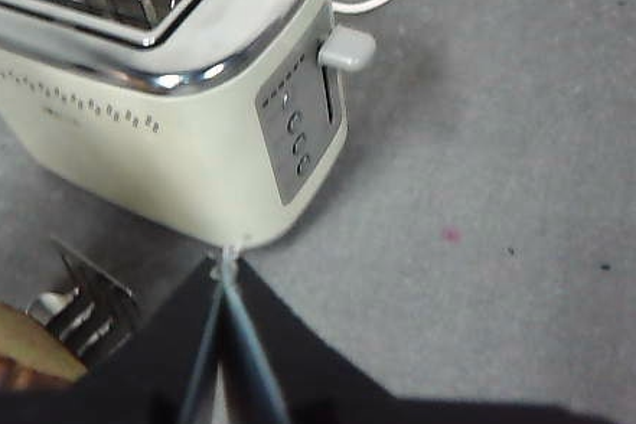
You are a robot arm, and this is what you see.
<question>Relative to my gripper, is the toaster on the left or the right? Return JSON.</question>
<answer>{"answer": "left"}</answer>
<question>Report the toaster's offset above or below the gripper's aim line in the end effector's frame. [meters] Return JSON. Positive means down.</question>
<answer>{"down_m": -0.003}</answer>
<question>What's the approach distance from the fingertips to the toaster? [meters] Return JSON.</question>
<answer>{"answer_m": 0.212}</answer>
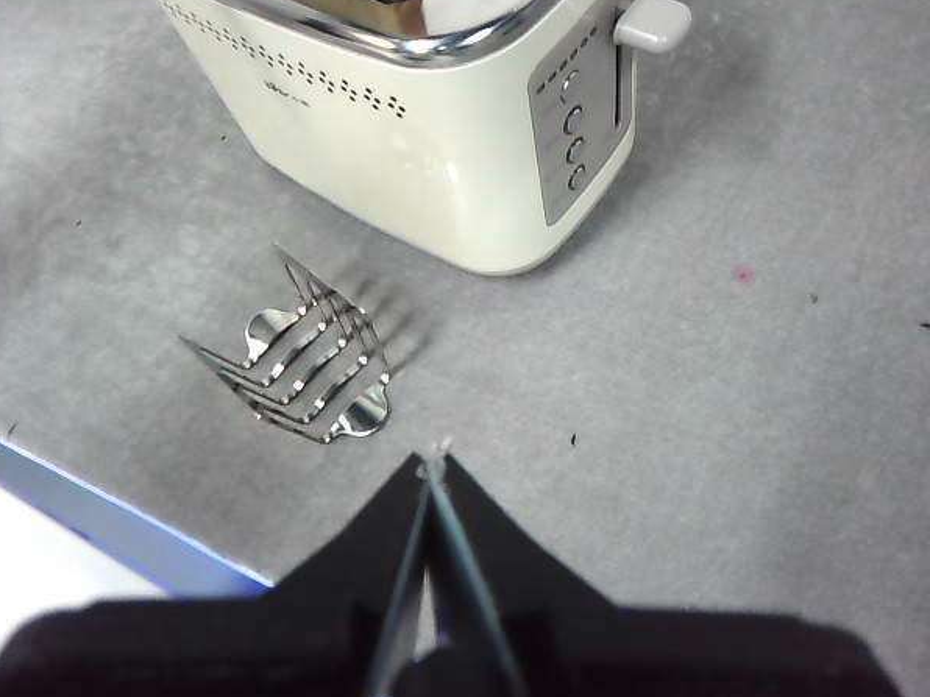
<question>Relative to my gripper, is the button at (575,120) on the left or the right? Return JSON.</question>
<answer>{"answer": "right"}</answer>
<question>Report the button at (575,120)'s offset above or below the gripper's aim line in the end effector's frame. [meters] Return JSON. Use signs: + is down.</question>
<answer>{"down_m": -0.044}</answer>
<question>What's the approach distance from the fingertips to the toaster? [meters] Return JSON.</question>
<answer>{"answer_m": 0.182}</answer>
